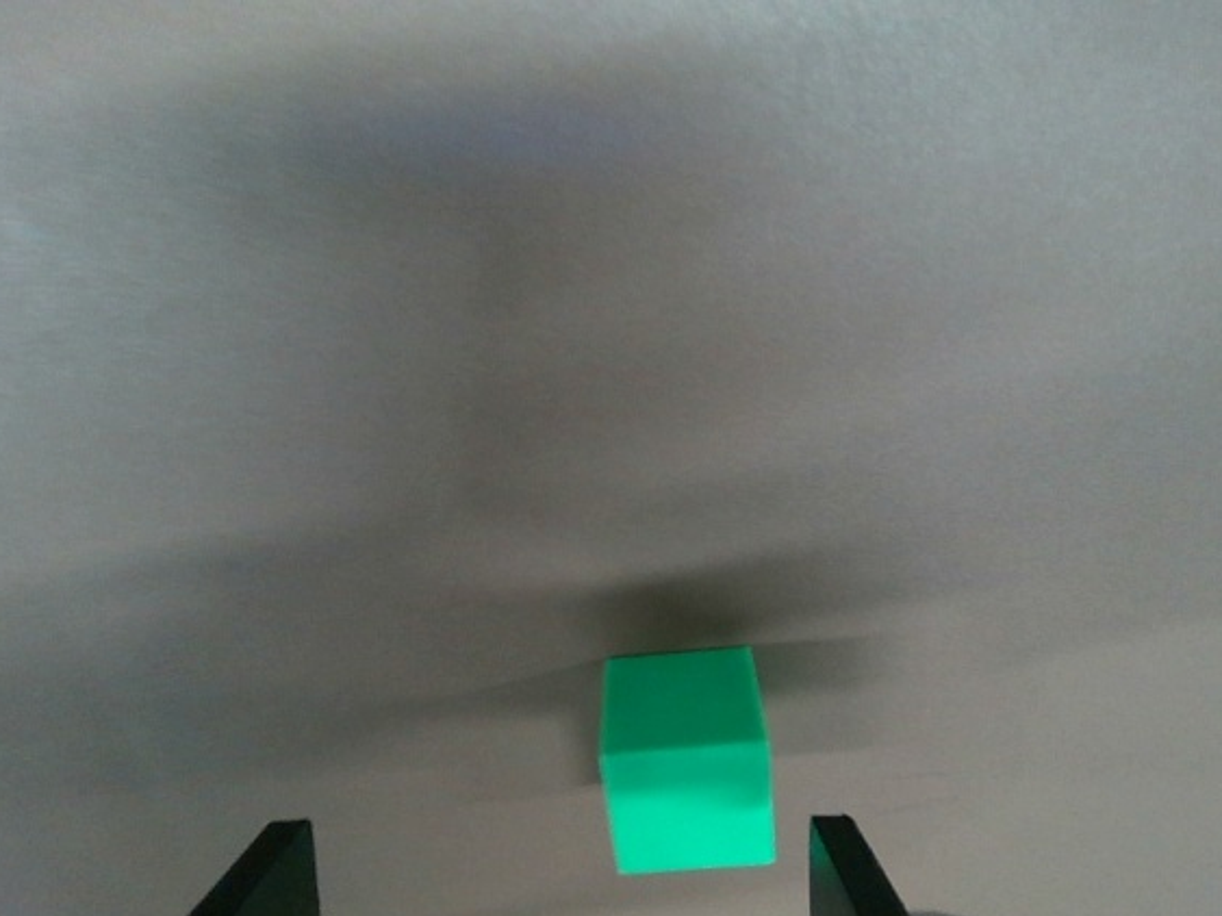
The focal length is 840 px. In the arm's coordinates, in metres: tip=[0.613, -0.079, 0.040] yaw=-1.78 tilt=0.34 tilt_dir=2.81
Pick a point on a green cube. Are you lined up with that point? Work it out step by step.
Green cube: pixel (684, 736)
Spot straight below the gripper: (583, 668)
Offset right in the picture ~ 0.024 m
Offset up in the picture ~ 0.003 m
Picture right, in the arm's axes = (cos(yaw), sin(yaw)) = (cos(-1.78), sin(-1.78)) = (-0.208, -0.978)
Picture up, in the arm's axes = (-sin(yaw), cos(yaw)) = (0.978, -0.208)
Move = offset right * picture right + offset up * picture up = 0.024 * (-0.208, -0.978) + 0.003 * (0.978, -0.208) = (-0.002, -0.024) m
New position = tip + move = (0.613, -0.079) + (-0.002, -0.024) = (0.611, -0.103) m
Length of the move = sqrt((-0.002)**2 + (-0.024)**2) = 0.024 m
Lined up (within 0.02 m)? 0.024 >= 0.02, so no
